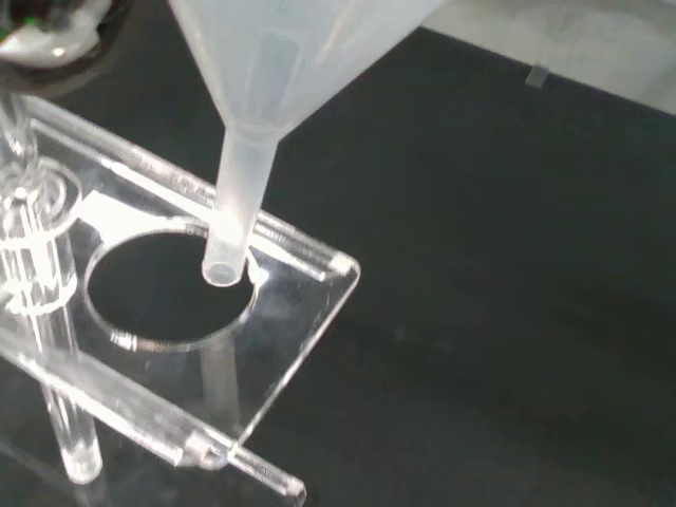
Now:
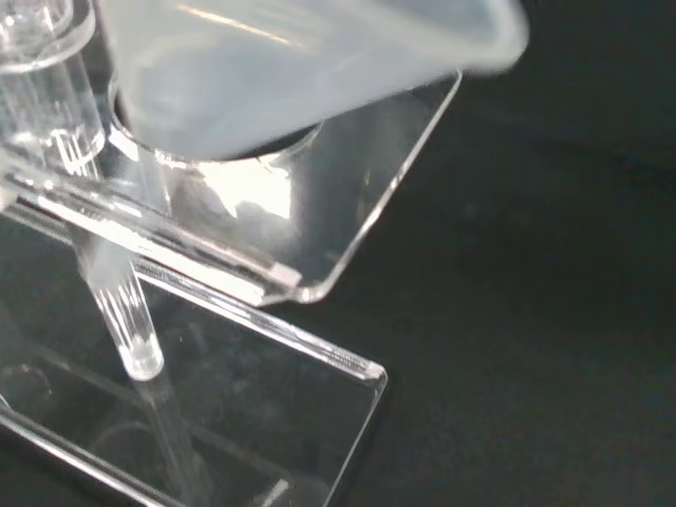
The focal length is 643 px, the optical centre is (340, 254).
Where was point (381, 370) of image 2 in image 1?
[301, 487]
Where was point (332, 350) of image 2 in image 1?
[258, 464]
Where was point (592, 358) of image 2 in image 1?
[491, 487]
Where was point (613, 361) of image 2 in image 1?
[510, 492]
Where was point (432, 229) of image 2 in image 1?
[363, 353]
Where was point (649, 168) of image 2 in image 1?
[559, 312]
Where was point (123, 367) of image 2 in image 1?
[65, 469]
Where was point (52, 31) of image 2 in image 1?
[46, 217]
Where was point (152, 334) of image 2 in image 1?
[95, 439]
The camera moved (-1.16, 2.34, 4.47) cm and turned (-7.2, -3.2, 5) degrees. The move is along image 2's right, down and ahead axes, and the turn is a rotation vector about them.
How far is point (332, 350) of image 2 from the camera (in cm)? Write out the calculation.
In image 1: (258, 464)
Lens distortion: small
Without the rotation = (258, 464) rotated by (7.2, 3.2, -5) degrees = (311, 381)
Parallax in y = 381 - 350 = 31 px
Pixels from centre = 381 - 254 = 127 px
Depth = (focal length * move down - pixels from centre * move ahead) / parallax = (643 * 2.34 - 127 * 4.47) / 31 = (1504.62 - 567.69) / 31 = 936.93 / 31 = 30.2 cm
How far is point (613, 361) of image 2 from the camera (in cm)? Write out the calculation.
In image 1: (510, 492)
Lens distortion: small
Without the rotation = (510, 492) rotated by (7.2, 3.2, -5) degrees = (559, 390)
Parallax in x = 559 - 613 = -54 px
Pixels from centre = 559 - 340 = 219 px
Depth = (focal length * move right - pixels from centre * move ahead) / parallax = (643 * (-1.16) - 219 * 4.47) / (-54) = (-745.88 - 978.93) / (-54) = -1724.81 / (-54) = 31.9 cm
